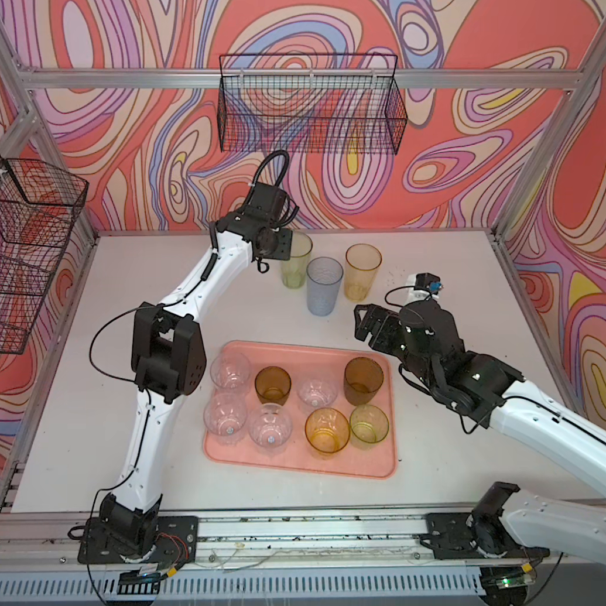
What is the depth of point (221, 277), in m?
0.653
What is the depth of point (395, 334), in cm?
68.8
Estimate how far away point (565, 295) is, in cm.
99.8
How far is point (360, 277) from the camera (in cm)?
100.1
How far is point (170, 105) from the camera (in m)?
0.980
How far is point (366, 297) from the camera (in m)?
1.074
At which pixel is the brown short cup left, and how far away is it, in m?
(273, 382), 0.872 m
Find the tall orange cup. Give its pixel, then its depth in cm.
(362, 260), 98.9 cm
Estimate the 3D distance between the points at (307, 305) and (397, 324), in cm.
38.8
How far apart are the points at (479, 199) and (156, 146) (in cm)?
88.5
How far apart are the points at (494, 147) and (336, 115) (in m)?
0.410
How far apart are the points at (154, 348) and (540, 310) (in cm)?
98.4
